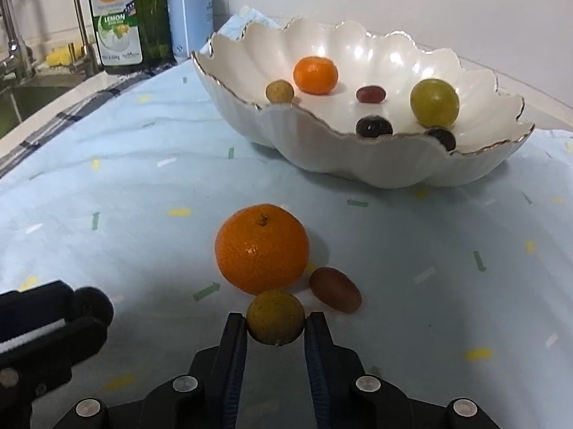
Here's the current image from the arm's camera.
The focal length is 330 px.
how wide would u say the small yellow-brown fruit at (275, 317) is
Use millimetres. 22 mm
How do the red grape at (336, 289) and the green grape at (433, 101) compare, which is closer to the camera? I'd say the red grape.
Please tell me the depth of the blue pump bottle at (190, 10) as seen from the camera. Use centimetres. Close to 33.3 cm.
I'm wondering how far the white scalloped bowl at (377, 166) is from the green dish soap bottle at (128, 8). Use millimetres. Roughly 378 mm in a straight line.
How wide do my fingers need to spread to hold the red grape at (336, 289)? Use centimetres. Around 1.7 cm, I'd say.
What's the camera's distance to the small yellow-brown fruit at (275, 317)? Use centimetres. 11.6 cm or so.
